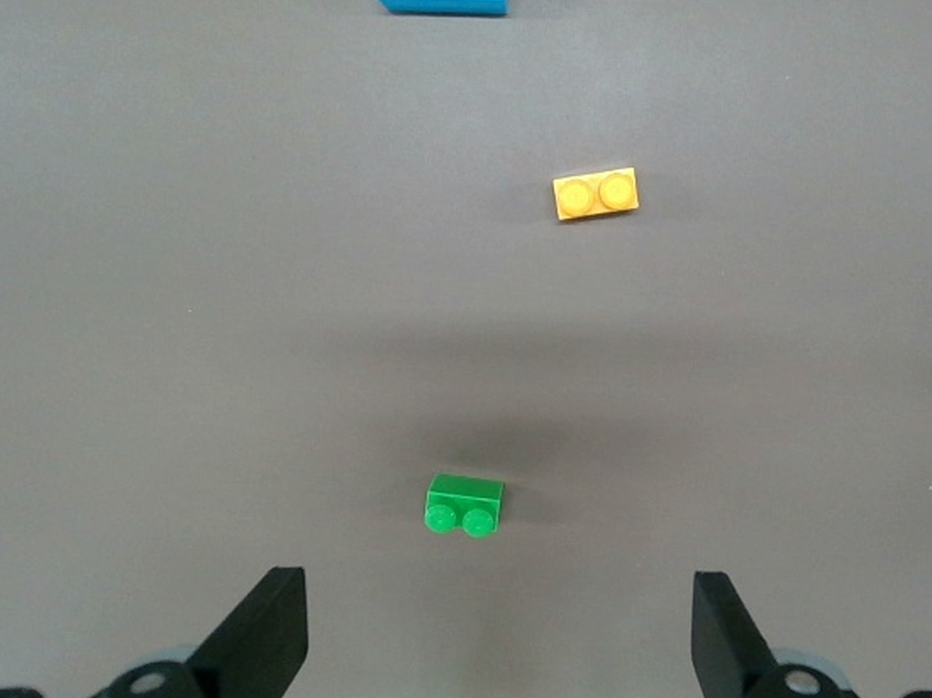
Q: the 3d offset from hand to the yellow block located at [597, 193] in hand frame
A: Right by 2.0 inches, up by 5.6 inches, forward by 14.3 inches.
